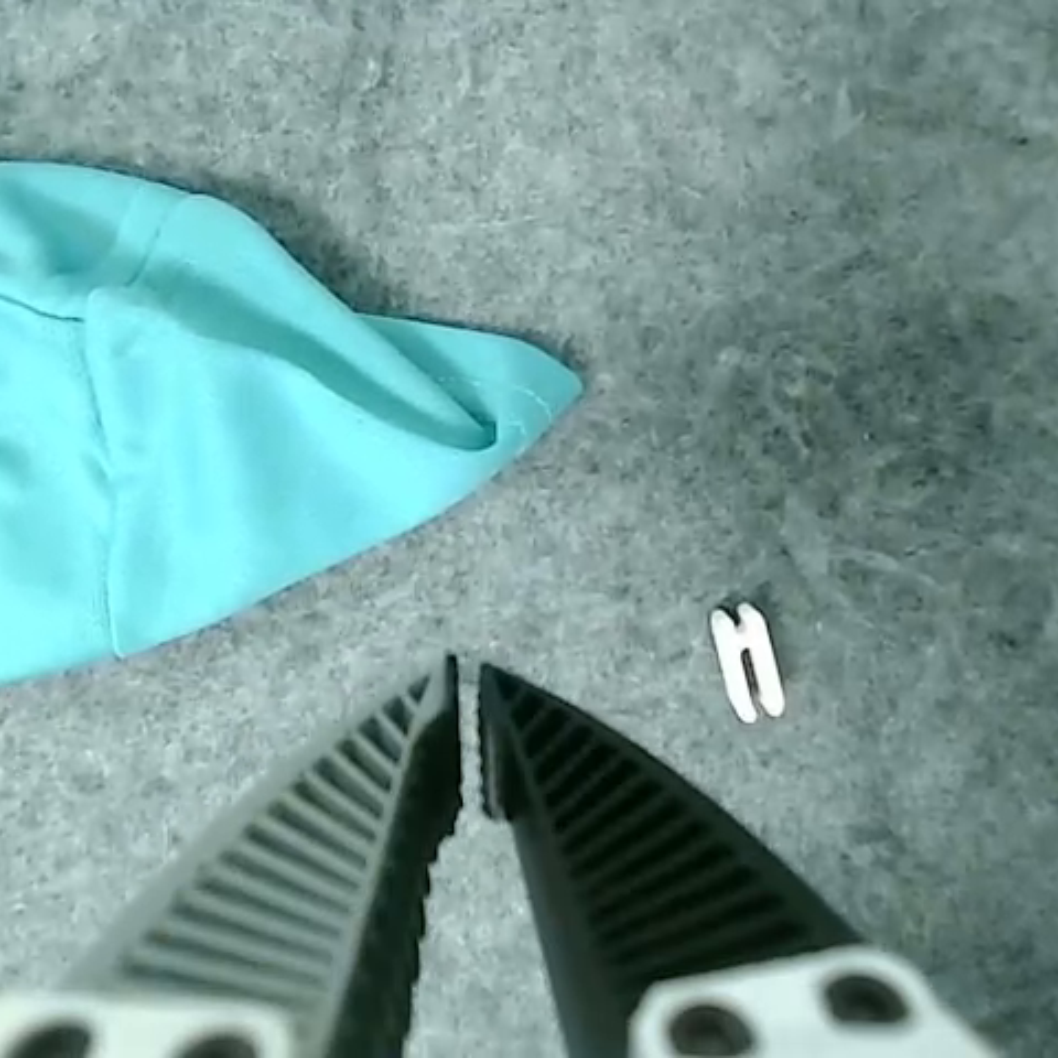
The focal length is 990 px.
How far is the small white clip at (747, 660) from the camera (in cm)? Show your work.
Real size ≈ 2.0 cm
Edge pixels: (734, 606), (760, 711)
Apparent size = √((760 − 734)² + (711 − 606)²) = 108 px
Depth = focal length × real size / apparent size = 990 × 2.0 / 108 = 18.3 cm
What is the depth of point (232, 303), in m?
0.173
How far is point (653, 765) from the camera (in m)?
0.111
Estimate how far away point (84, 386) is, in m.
0.178
